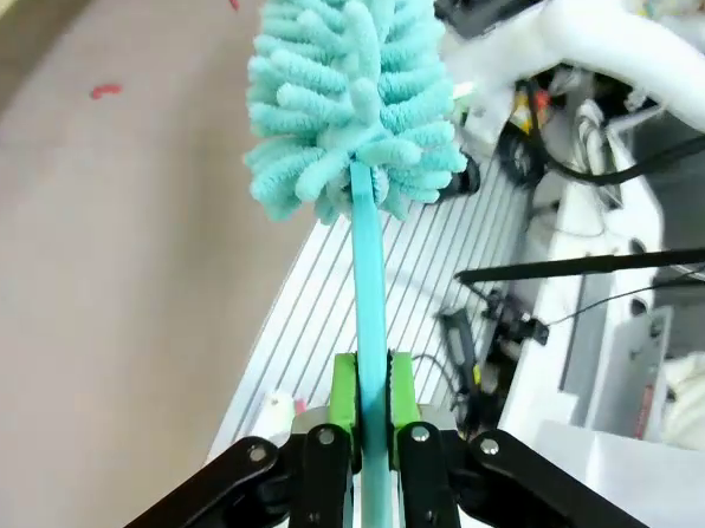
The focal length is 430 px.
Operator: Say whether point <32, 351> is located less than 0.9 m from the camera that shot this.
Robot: yes
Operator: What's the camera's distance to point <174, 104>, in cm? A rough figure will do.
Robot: 44 cm
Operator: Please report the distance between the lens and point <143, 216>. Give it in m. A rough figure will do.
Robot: 0.42 m
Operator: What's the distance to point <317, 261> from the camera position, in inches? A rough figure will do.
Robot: 27 in
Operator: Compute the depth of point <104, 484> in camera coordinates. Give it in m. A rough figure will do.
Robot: 0.37 m
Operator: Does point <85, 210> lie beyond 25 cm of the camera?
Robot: yes
